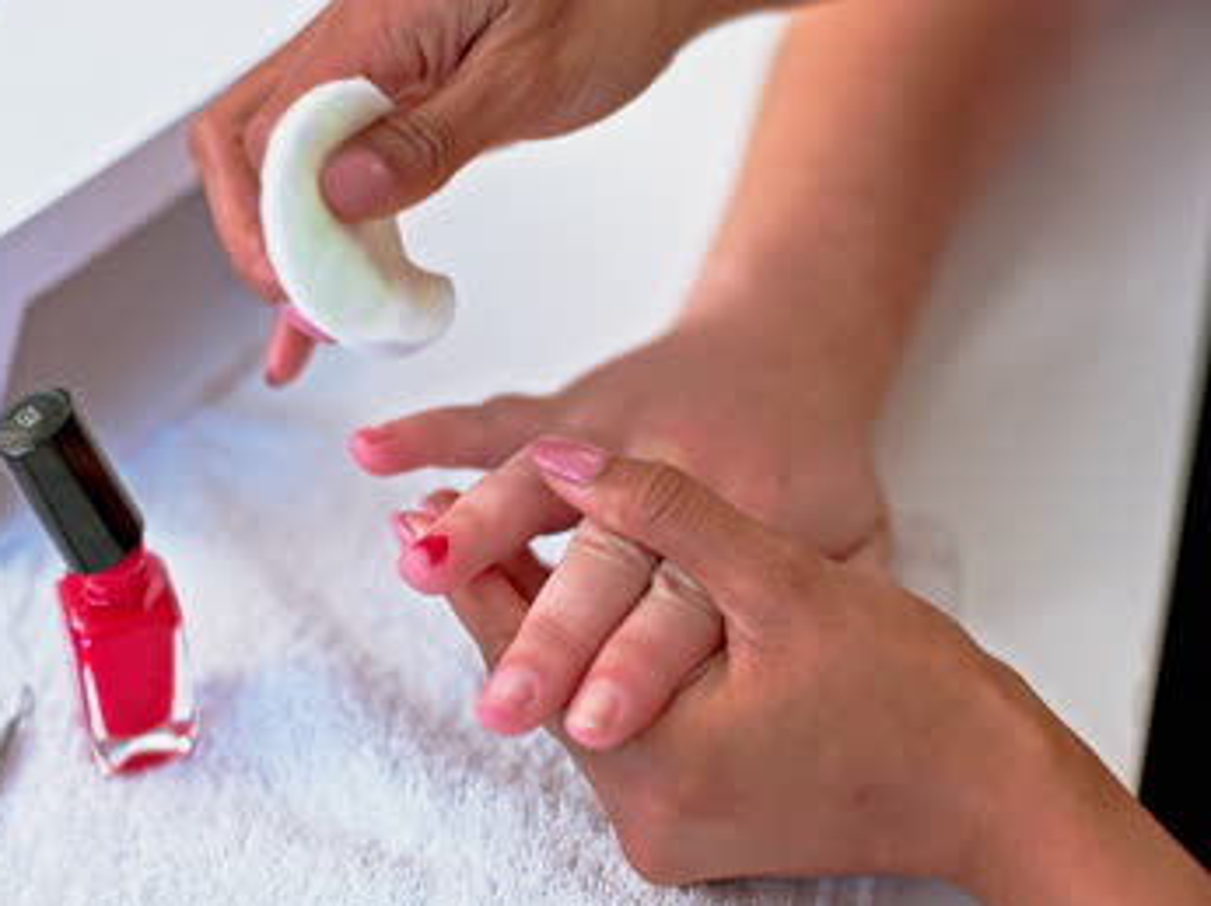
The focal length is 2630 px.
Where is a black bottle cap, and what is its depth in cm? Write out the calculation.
Position in the image: (68, 480)
Opposite edges: (19, 404), (117, 561)
Apparent span = √((117 − 19)² + (561 − 404)²) = 185 px
Real span ≈ 3.3 cm
Distance from the camera = focal length × real span ÷ apparent span = 2630 × 3.3 ÷ 185 = 46.9 cm
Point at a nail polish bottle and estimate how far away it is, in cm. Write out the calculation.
Position in the image: (103, 589)
Opposite edges: (36, 393), (162, 760)
Apparent span = √((162 − 36)² + (760 − 393)²) = 388 px
Real span ≈ 7.3 cm
Distance from the camera = focal length × real span ÷ apparent span = 2630 × 7.3 ÷ 388 = 49.5 cm
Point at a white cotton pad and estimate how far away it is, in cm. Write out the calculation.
Position in the image: (334, 250)
Opposite edges: (295, 103), (390, 351)
Apparent span = √((390 − 295)² + (351 − 103)²) = 266 px
Real span ≈ 4.9 cm
Distance from the camera = focal length × real span ÷ apparent span = 2630 × 4.9 ÷ 266 = 48.4 cm
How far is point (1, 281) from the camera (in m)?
0.51
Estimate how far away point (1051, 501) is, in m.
0.57
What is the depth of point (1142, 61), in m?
0.69
